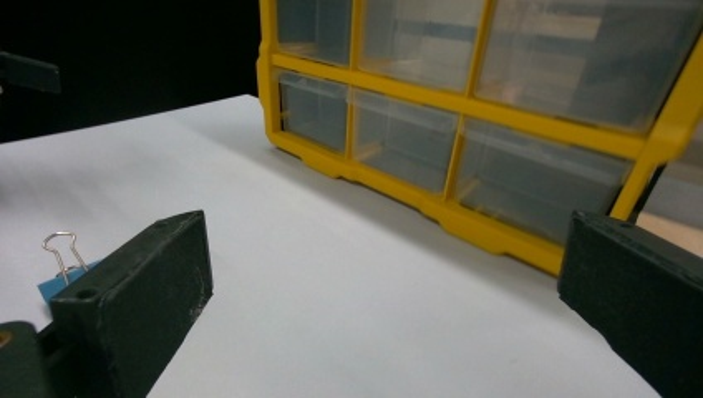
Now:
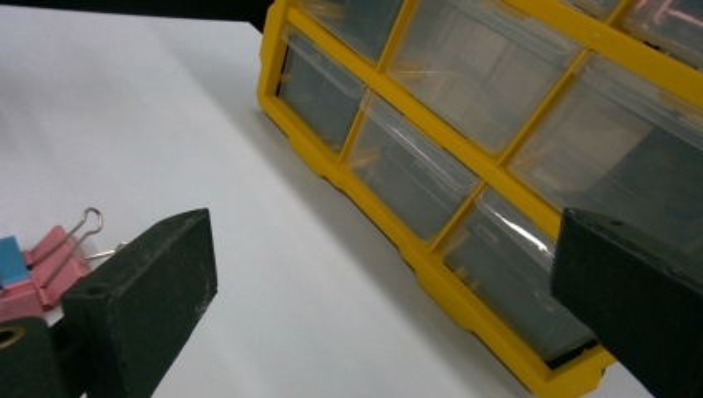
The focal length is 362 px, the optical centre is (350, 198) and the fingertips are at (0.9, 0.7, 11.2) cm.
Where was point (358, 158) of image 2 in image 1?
[363, 151]
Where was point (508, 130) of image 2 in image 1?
[464, 66]
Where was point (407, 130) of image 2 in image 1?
[390, 104]
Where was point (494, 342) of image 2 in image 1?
[530, 253]
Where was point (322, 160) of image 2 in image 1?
[333, 162]
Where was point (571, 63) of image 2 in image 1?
out of view
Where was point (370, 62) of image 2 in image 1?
[343, 66]
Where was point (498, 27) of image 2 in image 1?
out of view
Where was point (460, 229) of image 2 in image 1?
[464, 171]
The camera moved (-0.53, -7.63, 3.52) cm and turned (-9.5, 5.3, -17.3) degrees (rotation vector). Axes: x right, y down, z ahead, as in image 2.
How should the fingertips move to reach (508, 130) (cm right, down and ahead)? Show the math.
In image 1: (464, 66)
Lens distortion: small
With the camera's turn undone = (464, 66) rotated by (9.5, -5.3, 17.3) degrees = (479, 37)
Parallax in y = 37 - 130 = -93 px
Pixels from centre = 37 - 198 = -161 px
Depth = (focal length * move down - pixels from centre * move ahead) / parallax = (362 * (-7.63) - (-161) * 3.52) / (-93) = (-2762.06 - (-566.72)) / (-93) = -2195.34 / (-93) = 23.6 cm
Right of the camera = (x - centre x) * depth / focal length = (508 - 350) * 23.6 / 362 = 10.3 cm
Down from the camera = (y - centre y) * depth / focal length = (130 - 198) * 23.6 / 362 = -4.4 cm
From the fingertips = (right, down, depth) - fingertips = (10.3, -4.4, 23.6) - (0.9, 0.7, 11.2) = (9.4, -5.1, 12.4) cm
Would the fingertips close on that exact spot? no
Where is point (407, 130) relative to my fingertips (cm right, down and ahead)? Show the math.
In image 1: (390, 104)
Lens distortion: small
With the camera's turn undone = (390, 104) rotated by (9.5, -5.3, 17.3) degrees = (395, 51)
Parallax in y = 51 - 130 = -79 px
Pixels from centre = 51 - 198 = -147 px
Depth = (focal length * move down - pixels from centre * move ahead) / parallax = (362 * (-7.63) - (-147) * 3.52) / (-79) = (-2762.06 - (-517.44)) / (-79) = -2244.62 / (-79) = 28.4 cm
Right of the camera = (x - centre x) * depth / focal length = (407 - 350) * 28.4 / 362 = 4.5 cm
Down from the camera = (y - centre y) * depth / focal length = (130 - 198) * 28.4 / 362 = -5.3 cm
From the fingertips = (right, down, depth) - fingertips = (4.5, -5.3, 28.4) - (0.9, 0.7, 11.2) = (3.6, -6.0, 17.2) cm
Would the fingertips close on that exact spot? no
